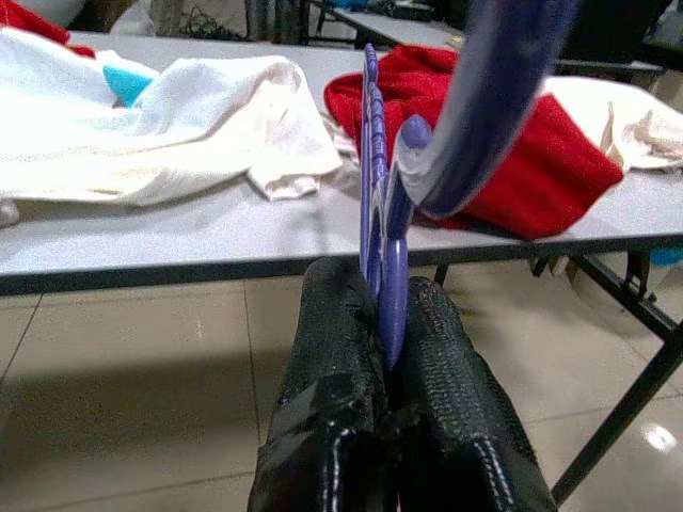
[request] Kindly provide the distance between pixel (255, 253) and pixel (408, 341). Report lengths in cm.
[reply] 21.7 centimetres
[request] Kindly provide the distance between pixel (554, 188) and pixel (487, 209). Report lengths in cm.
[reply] 5.3 centimetres
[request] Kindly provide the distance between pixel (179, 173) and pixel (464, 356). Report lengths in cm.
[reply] 28.1 centimetres
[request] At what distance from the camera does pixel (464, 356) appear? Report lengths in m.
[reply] 0.064 metres
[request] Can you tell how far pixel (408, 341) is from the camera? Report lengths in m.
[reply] 0.067 metres
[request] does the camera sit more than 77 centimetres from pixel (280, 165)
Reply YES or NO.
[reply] NO
